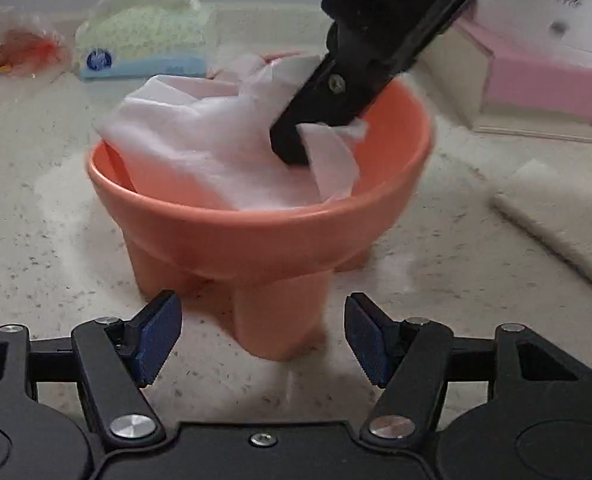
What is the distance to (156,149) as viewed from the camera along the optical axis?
0.484ft

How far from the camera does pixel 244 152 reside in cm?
15.7

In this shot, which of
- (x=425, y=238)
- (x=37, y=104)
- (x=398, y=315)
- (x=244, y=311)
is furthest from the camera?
(x=37, y=104)

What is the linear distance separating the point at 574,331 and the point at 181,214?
209 millimetres

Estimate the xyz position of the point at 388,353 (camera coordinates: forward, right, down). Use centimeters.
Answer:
(10.3, 2.2, 2.7)

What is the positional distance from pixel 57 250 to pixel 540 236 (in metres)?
0.288

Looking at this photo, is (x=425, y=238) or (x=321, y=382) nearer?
(x=321, y=382)

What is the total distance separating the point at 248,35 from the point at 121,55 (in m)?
0.151

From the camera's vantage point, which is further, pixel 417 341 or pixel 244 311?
pixel 244 311

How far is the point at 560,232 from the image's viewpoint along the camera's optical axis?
0.242 meters

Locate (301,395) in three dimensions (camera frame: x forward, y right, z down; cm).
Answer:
(17.6, 0.3, 6.5)

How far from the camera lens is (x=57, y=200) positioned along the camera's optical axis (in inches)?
10.00

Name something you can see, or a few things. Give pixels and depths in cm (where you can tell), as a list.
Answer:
- bowl (261, 217)
- tissue pack (146, 40): 36.4 cm
- white kettle (566, 5): 28.2 cm
- pale sponge (566, 235): 23.9 cm
- white tissue (217, 146): 15.5 cm

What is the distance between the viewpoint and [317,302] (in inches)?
6.95

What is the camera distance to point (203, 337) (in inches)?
7.64

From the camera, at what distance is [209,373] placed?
18.0 centimetres

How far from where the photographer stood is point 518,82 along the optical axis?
1.013 feet

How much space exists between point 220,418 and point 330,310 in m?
0.074
